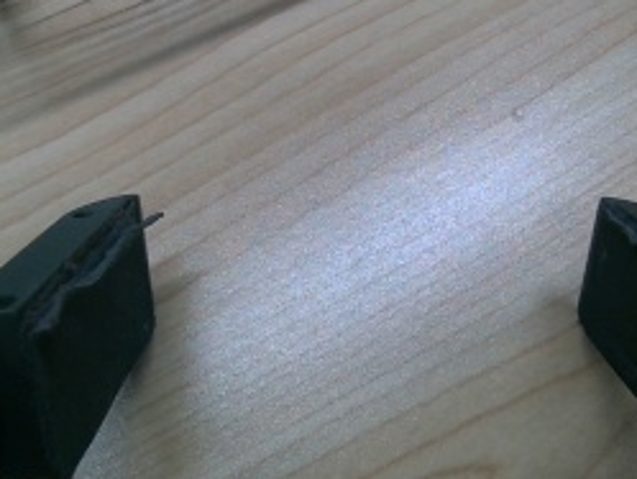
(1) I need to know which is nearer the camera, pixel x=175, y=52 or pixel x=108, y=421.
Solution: Pixel x=108, y=421.
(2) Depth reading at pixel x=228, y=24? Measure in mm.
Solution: 129 mm.
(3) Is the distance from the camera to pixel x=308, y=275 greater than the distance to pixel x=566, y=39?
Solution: No.
